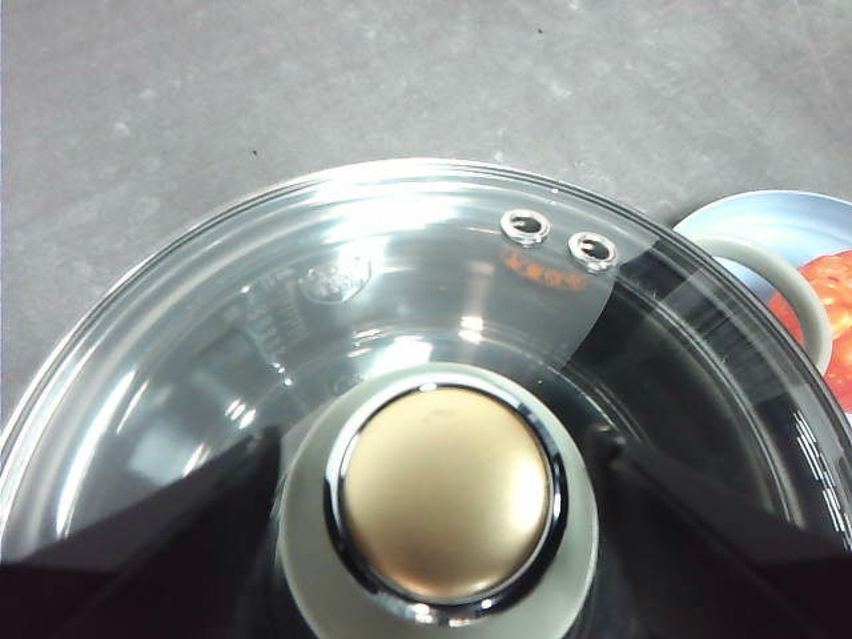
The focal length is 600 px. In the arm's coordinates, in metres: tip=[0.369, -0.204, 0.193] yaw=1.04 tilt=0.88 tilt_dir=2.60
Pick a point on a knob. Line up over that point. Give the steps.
Knob: at (446, 501)
Going straight down, the gripper lands at: (435, 442)
Error right in the image: about 0.002 m
Error up in the image: about -0.015 m
Image right, in the arm's axes = (cos(yaw), sin(yaw)) = (cos(1.04), sin(1.04)) = (0.506, 0.862)
Image up, in the arm's axes = (-sin(yaw), cos(yaw)) = (-0.862, 0.506)
Move = error right * image right + error up * image up = 0.002 * (0.506, 0.862) + (-0.015) * (-0.862, 0.506) = (0.014, -0.006) m
Target = tip + move = (0.369, -0.204) + (0.014, -0.006) = (0.383, -0.210) m
Length of the move = sqrt(0.014^2 + (-0.006)^2) = 0.015 m
Lined up before moving (within 0.02 m)? 0.015 < 0.02, so yes
